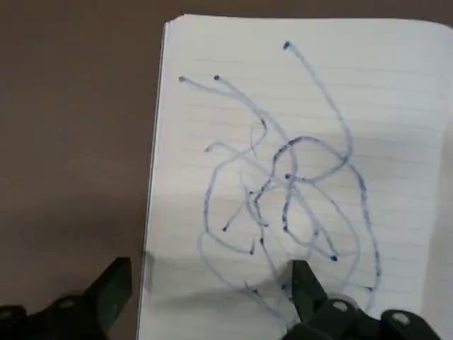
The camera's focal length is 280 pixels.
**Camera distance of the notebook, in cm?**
13.7 cm.

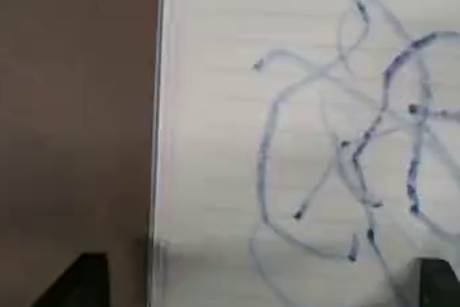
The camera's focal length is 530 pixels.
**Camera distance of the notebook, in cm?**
13.8 cm.

